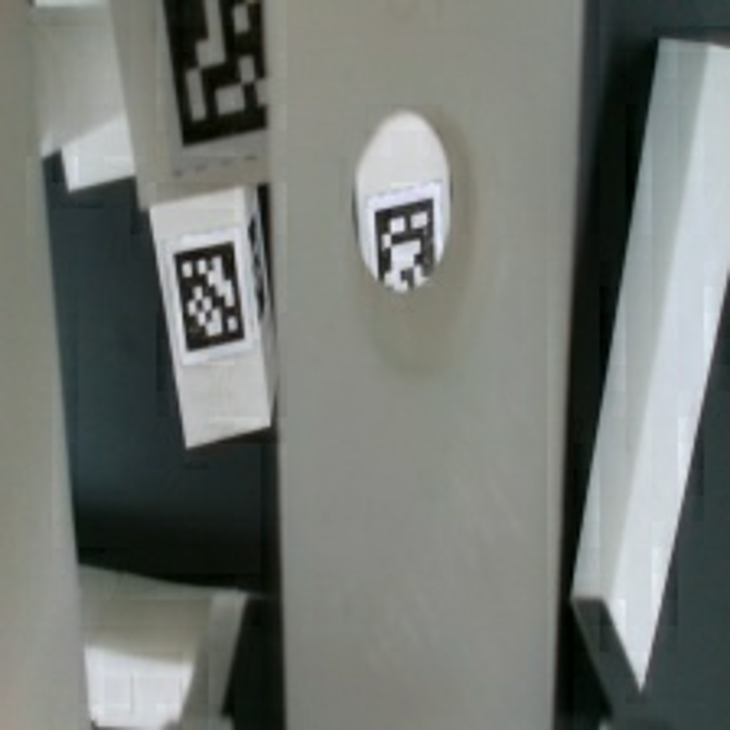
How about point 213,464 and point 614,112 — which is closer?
point 614,112

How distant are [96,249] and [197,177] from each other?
12.7cm

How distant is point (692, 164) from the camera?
0.167m

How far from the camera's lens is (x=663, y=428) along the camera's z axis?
18.6cm

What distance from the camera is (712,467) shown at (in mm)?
223

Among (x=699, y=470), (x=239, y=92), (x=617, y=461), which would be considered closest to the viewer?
(x=239, y=92)

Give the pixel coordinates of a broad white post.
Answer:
(425, 490)

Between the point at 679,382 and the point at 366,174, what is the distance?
0.117 metres

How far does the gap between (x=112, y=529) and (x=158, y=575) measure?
0.075 feet

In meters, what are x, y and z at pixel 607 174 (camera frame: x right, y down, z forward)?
(0.091, -0.040, 0.199)

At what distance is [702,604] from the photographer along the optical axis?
0.776 feet

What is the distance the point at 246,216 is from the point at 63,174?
0.079 metres

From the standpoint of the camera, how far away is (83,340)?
213 millimetres

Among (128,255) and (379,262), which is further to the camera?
(128,255)

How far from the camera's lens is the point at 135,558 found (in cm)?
23.3

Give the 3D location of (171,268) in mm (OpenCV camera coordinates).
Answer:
(-69, -18, 178)

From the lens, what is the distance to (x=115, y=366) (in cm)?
21.5

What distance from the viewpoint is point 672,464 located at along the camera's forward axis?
0.188m
